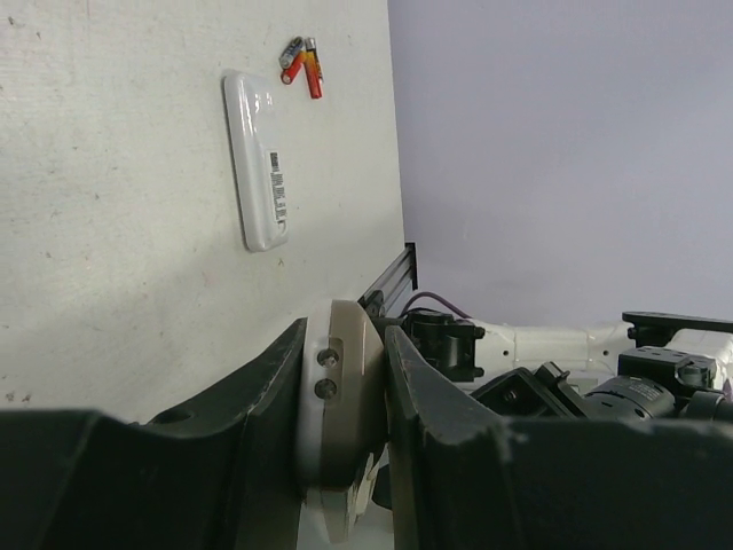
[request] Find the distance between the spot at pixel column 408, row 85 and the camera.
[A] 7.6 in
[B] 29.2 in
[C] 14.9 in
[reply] B
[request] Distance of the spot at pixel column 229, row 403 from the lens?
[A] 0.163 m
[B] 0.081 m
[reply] B
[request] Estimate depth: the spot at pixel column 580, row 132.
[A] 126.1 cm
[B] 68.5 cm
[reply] B
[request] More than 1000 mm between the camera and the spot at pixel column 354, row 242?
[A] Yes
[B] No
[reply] B
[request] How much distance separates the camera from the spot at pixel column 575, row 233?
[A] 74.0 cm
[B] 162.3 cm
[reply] A
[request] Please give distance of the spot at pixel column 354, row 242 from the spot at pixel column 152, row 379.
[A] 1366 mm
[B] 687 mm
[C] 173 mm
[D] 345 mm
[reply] D
